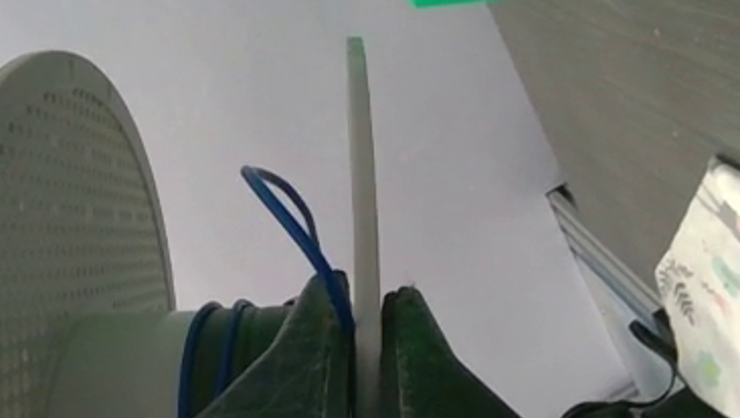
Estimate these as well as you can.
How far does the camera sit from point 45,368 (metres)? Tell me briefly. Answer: Point 45,368 lies at roughly 0.171m from the camera.
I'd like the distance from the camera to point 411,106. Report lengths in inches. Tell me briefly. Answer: Point 411,106 lies at roughly 32.2in from the camera.
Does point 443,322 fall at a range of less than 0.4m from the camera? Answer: No.
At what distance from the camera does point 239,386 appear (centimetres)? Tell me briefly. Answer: The z-distance from the camera to point 239,386 is 9.5cm.
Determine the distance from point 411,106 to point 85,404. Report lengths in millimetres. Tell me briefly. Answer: Measured in 3D, the distance from point 411,106 to point 85,404 is 663mm.
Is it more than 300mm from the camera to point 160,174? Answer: Yes.
